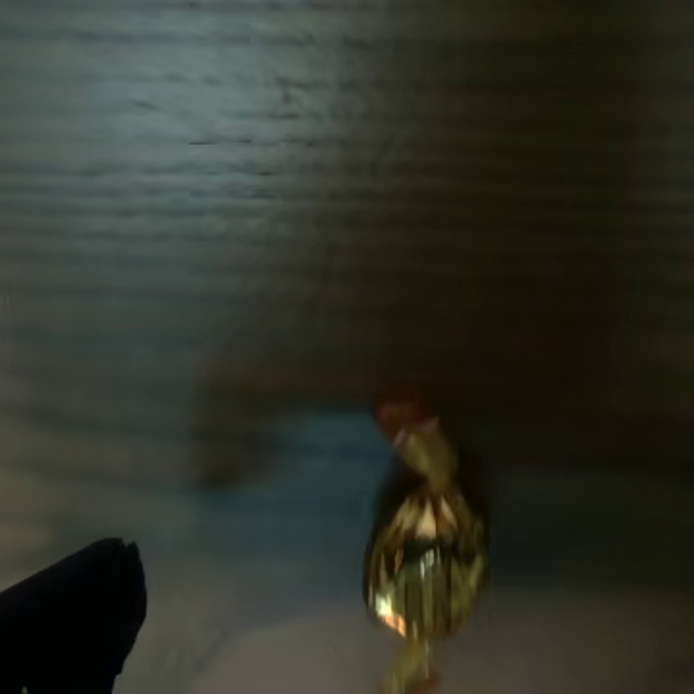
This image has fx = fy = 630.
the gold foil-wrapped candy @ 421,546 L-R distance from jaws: left: 0.2 cm
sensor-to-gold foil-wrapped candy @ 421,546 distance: 10.7 cm
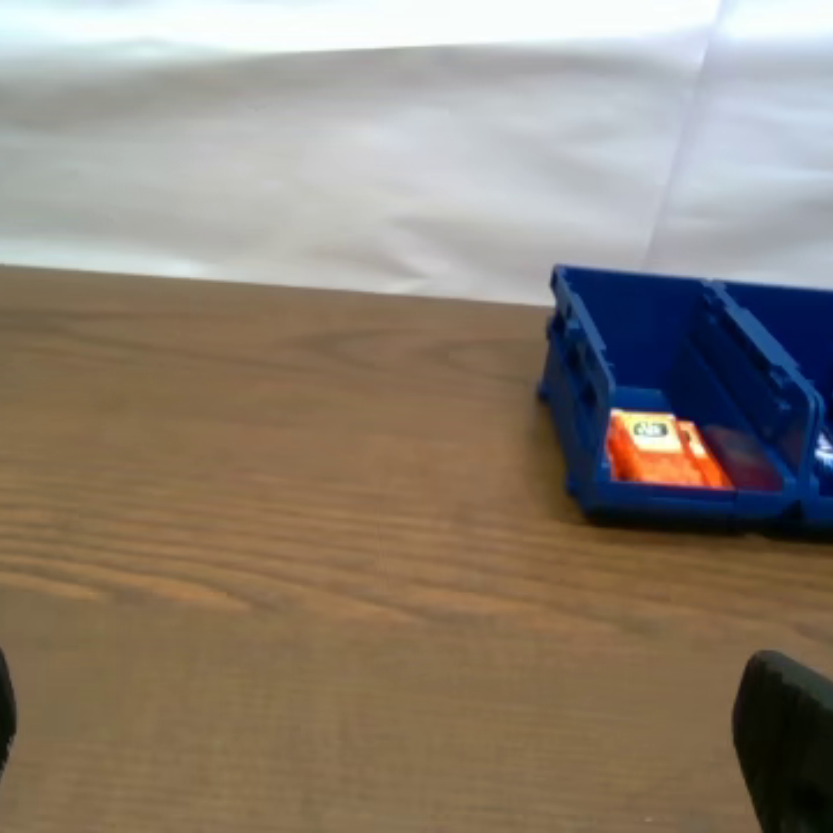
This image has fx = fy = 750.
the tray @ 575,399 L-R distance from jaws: right: 9.7 cm
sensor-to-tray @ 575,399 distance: 40.5 cm
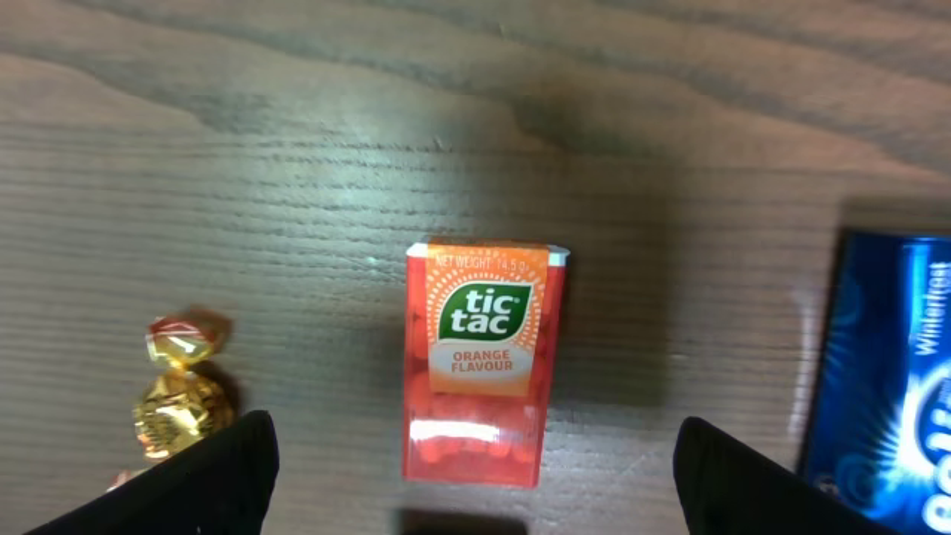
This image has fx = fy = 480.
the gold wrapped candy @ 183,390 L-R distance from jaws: left: 7.6 cm
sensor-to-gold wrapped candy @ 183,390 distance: 12.5 cm
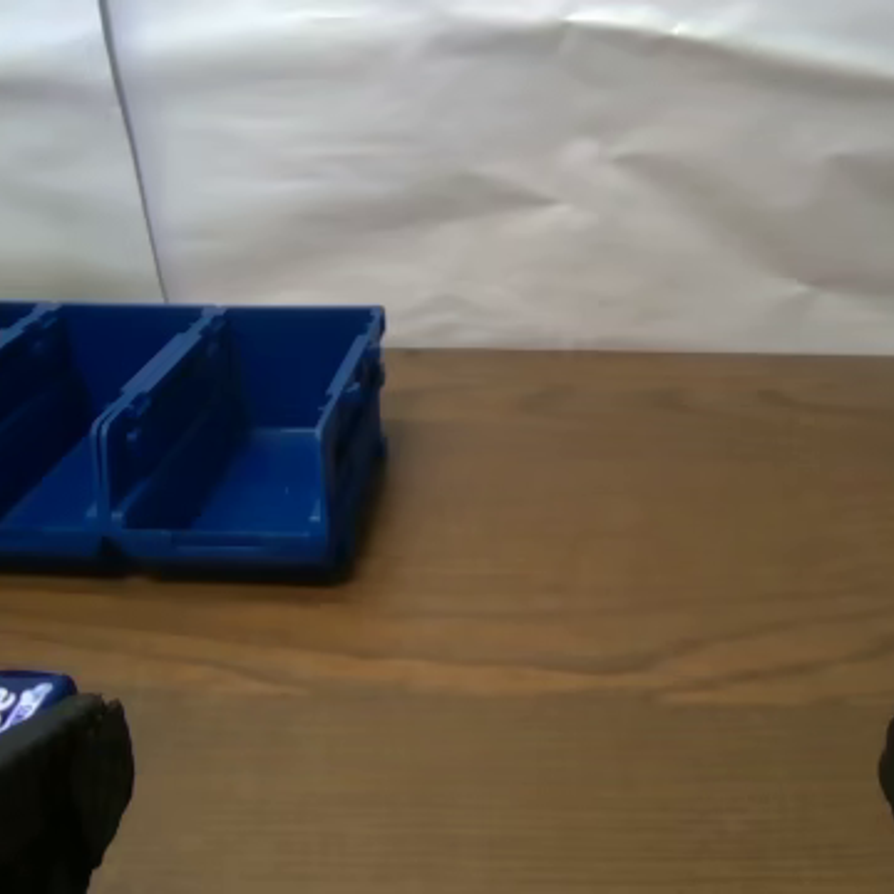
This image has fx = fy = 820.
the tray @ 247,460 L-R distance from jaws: left: 16.2 cm
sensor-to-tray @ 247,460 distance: 47.2 cm
